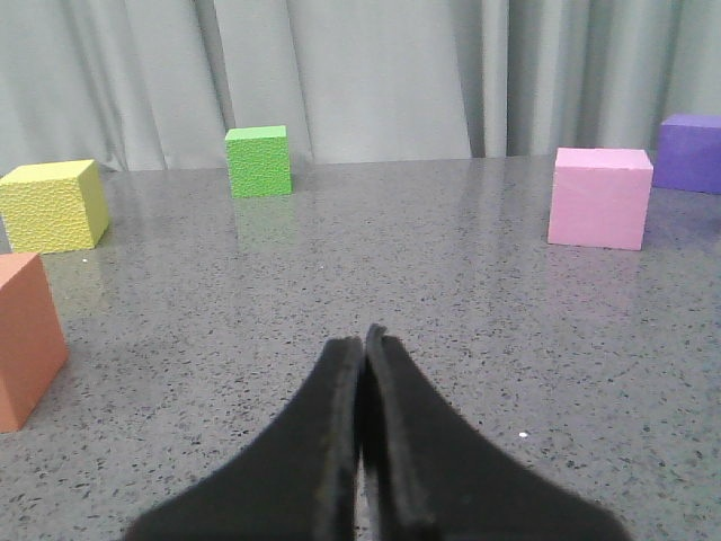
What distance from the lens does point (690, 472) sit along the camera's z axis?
20.6cm

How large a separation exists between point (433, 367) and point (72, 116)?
1.973 feet

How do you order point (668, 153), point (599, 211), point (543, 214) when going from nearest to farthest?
point (599, 211), point (543, 214), point (668, 153)

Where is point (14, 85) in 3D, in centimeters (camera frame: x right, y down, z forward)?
(-40.6, -18.7, 65.1)

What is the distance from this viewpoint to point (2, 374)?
24.2 centimetres

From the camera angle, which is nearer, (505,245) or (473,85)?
(505,245)

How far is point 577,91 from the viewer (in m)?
0.70

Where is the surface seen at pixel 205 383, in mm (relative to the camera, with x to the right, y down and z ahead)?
(-77, 68, 273)

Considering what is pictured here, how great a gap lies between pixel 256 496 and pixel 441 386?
212mm

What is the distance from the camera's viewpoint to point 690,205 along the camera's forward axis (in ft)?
1.57

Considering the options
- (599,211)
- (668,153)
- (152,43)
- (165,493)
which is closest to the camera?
(165,493)

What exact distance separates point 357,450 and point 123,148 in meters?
0.70

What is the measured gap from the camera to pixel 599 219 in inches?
15.58

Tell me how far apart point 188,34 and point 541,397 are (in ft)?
1.89

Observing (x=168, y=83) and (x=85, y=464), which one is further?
(x=168, y=83)

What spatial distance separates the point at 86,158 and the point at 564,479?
67.5 centimetres

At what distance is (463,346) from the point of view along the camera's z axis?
293 millimetres

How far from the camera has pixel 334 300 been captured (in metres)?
0.35

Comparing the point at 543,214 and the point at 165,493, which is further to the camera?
the point at 543,214

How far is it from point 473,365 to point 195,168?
52.4 cm

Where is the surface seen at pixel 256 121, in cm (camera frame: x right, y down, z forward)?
(-12.6, -14.9, 66.5)

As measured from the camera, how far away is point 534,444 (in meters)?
0.22

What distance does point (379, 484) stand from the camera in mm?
84
